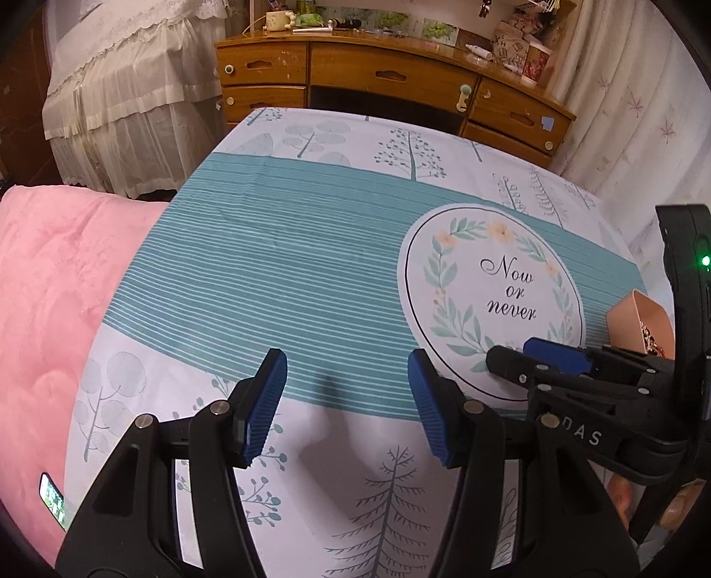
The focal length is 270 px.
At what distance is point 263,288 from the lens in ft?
0.637

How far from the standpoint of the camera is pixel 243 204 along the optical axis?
0.240 meters

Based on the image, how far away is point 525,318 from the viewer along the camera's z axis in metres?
0.198

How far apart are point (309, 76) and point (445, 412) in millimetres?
927

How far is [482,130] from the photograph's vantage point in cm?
70.3

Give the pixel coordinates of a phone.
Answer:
(51, 498)

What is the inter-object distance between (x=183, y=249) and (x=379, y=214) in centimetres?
18.0

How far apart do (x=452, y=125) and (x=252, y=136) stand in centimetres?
68.6

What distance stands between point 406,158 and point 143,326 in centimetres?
32.3

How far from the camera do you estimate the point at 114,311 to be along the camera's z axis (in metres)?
0.168

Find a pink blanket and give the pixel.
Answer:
(49, 311)

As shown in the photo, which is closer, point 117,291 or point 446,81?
point 117,291

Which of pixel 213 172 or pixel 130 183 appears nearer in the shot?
pixel 213 172

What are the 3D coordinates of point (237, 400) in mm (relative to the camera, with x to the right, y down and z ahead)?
(-38, 41, 81)

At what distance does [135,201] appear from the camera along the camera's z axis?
43.5 cm

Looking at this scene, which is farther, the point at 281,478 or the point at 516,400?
the point at 516,400

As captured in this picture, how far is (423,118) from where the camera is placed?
0.733 metres

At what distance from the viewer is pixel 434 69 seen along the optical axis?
0.588m

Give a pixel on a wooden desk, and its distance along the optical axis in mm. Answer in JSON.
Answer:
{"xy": [378, 80], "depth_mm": 660}

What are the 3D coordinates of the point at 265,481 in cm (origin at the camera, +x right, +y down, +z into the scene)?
(-4.9, 12.0, 12.4)

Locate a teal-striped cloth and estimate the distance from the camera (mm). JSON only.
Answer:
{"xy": [289, 267], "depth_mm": 206}
